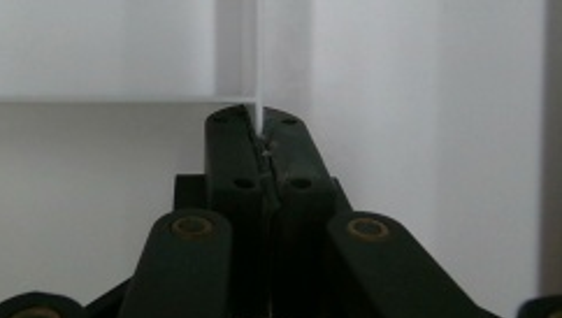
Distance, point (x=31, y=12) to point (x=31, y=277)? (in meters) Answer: 0.099
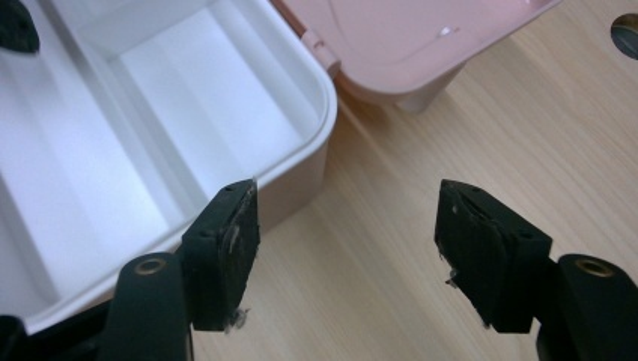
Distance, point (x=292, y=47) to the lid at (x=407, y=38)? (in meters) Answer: 0.085
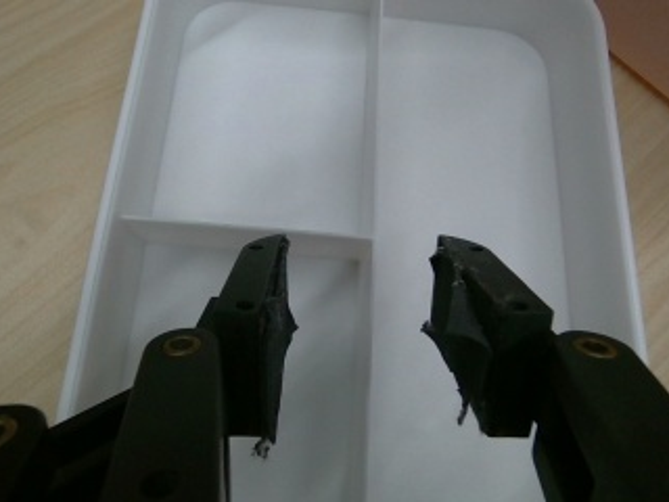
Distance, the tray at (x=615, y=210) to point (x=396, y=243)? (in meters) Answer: 0.071
